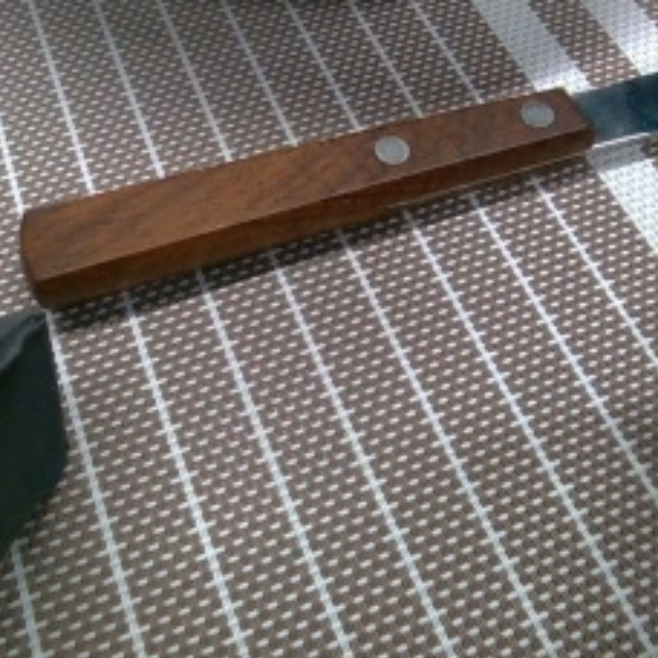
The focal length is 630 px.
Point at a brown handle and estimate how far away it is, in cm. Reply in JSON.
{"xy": [128, 238], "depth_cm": 9.2}
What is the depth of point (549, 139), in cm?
11.2
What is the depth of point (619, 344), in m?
0.103
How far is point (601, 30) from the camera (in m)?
0.133
